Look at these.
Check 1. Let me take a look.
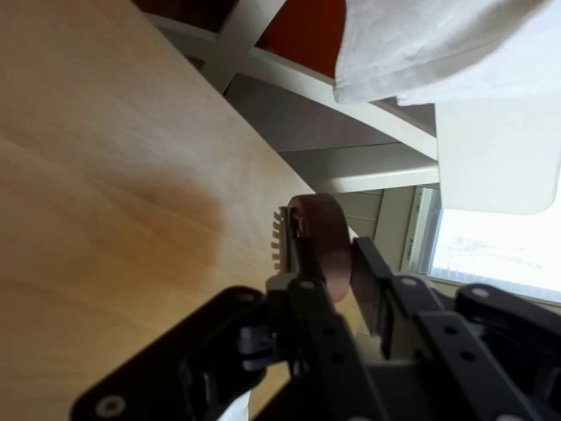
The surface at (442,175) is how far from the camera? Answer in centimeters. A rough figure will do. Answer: The depth is 39 centimetres.
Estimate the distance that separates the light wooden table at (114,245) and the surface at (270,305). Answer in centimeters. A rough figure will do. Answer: Looks like 7 centimetres.
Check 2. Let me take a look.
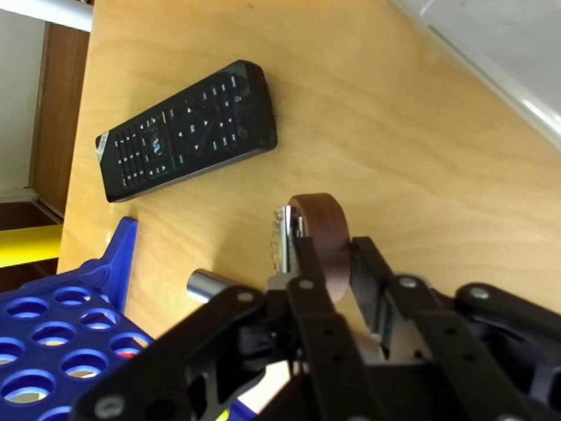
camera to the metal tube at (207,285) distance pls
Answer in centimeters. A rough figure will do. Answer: About 29 centimetres.
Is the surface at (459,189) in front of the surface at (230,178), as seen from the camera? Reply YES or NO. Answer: YES
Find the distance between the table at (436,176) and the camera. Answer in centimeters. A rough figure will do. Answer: It's 22 centimetres away.
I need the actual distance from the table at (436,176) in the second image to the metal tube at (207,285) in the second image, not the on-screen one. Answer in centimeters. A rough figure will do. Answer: Around 16 centimetres.
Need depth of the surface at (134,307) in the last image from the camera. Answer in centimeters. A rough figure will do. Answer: Looks like 37 centimetres.
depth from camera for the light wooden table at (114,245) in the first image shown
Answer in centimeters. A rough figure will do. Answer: 16 centimetres or so.
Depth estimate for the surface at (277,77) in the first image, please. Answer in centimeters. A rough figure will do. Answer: It's 32 centimetres away.
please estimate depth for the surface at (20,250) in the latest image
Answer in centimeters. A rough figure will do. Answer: The depth is 77 centimetres.
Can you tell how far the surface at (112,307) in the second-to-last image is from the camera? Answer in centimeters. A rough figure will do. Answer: 16 centimetres, roughly.
